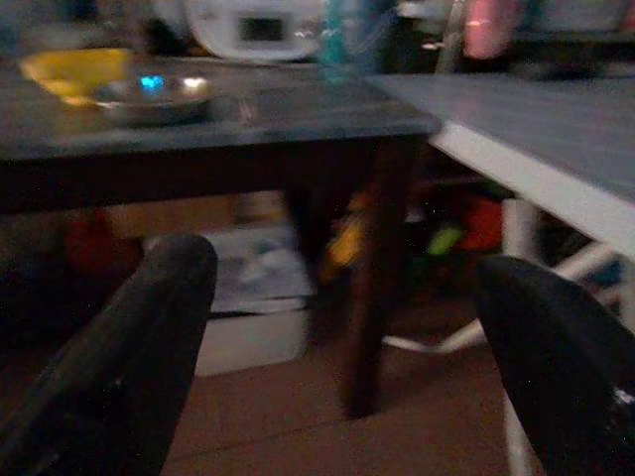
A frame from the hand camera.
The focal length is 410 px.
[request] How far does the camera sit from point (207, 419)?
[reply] About 90.9 centimetres.
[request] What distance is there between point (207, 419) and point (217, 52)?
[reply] About 78.9 centimetres.
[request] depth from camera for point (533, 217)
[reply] About 72.5 centimetres.
